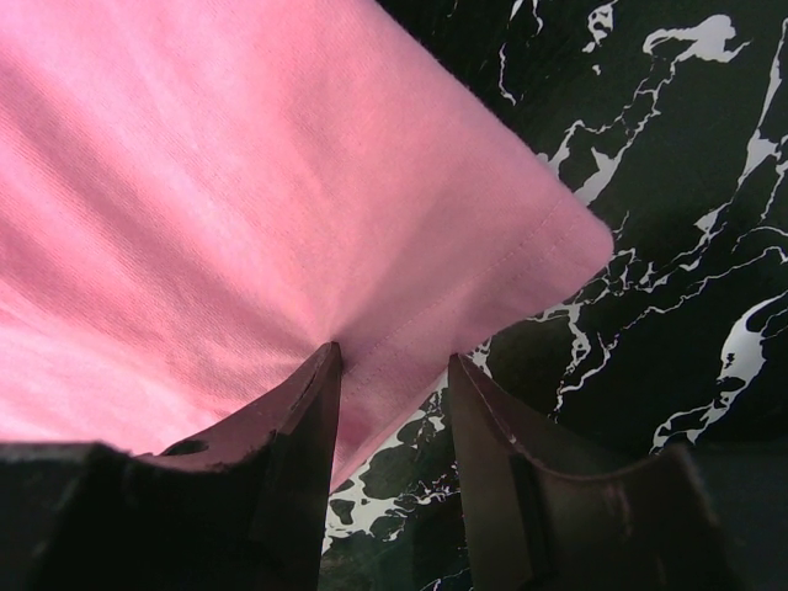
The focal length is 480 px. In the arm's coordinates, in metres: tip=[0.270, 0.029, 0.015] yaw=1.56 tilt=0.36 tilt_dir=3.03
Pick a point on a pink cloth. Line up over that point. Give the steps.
Pink cloth: pixel (244, 184)
Spot straight below the gripper: (393, 363)
Gap right in the picture ≈ -0.037 m
Gap up in the picture ≈ 0.058 m
Picture right, in the arm's axes = (cos(yaw), sin(yaw)) = (cos(1.56), sin(1.56)) = (0.011, 1.000)
Picture up, in the arm's axes = (-sin(yaw), cos(yaw)) = (-1.000, 0.011)
Move = gap right * picture right + gap up * picture up = -0.037 * (0.011, 1.000) + 0.058 * (-1.000, 0.011) = (-0.058, -0.036) m
Target = tip + move = (0.270, 0.029) + (-0.058, -0.036) = (0.212, -0.007) m
Length of the move = sqrt((-0.058)^2 + (-0.036)^2) = 0.068 m
Lined up before moving (within 0.02 m)? 0.068 >= 0.02, so no
